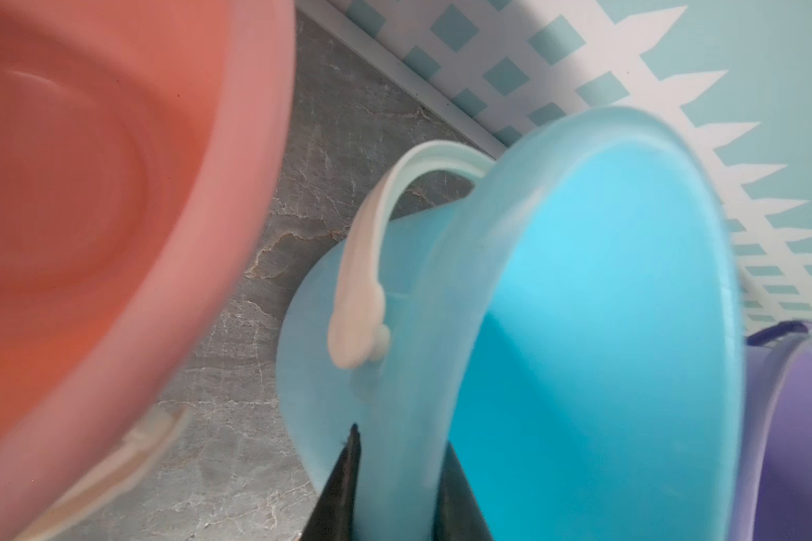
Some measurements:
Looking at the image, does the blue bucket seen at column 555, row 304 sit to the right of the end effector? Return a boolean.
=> true
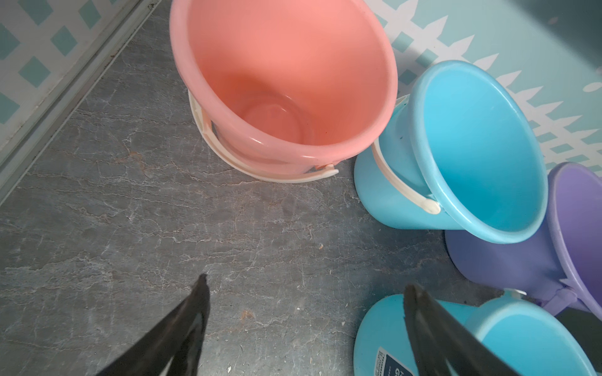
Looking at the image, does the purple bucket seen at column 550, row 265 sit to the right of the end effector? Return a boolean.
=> true
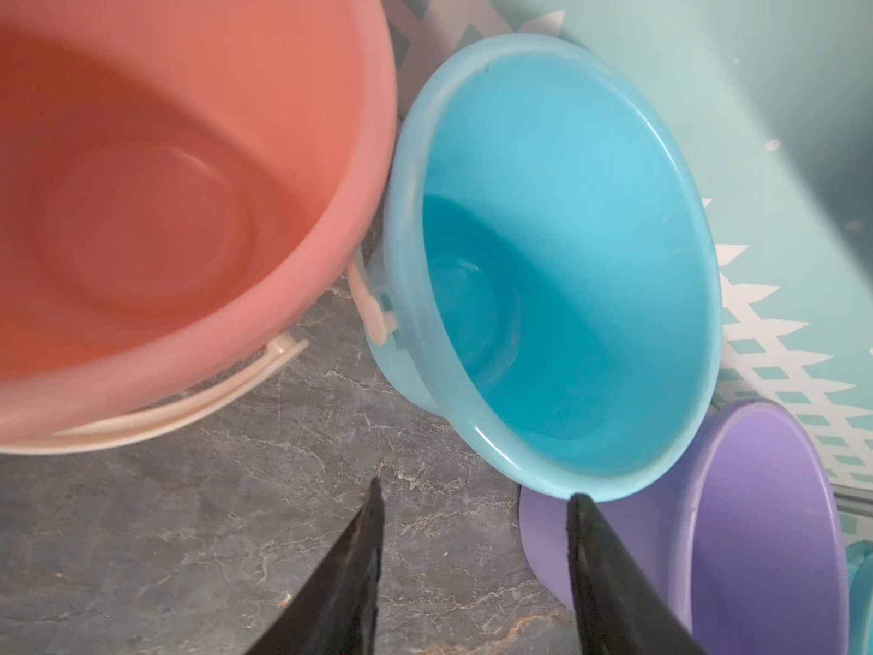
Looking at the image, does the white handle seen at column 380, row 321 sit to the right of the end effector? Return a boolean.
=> false
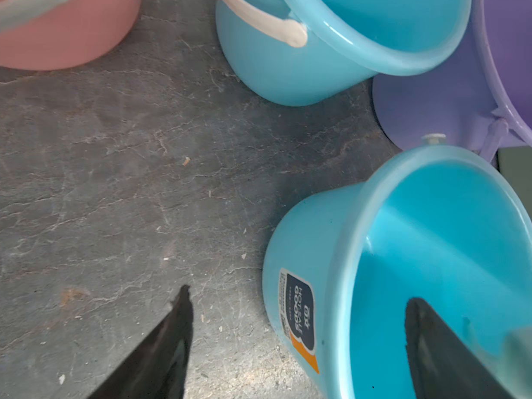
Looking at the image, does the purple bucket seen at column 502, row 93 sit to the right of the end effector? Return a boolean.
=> true
